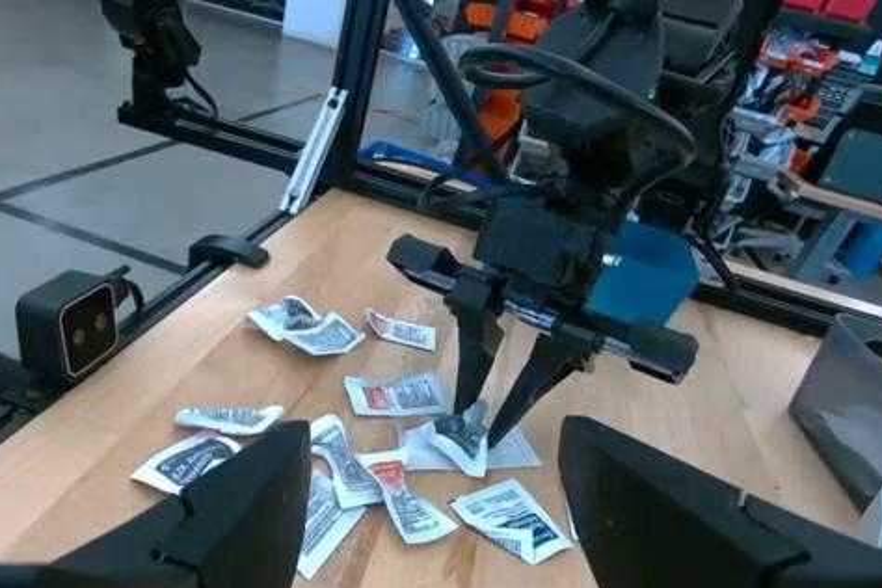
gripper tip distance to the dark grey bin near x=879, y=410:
42 cm.
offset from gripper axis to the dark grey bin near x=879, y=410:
31 cm right, 13 cm down.
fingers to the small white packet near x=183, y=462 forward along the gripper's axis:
16 cm.
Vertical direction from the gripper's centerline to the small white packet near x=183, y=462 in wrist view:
Down.
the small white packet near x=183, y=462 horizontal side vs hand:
Left.
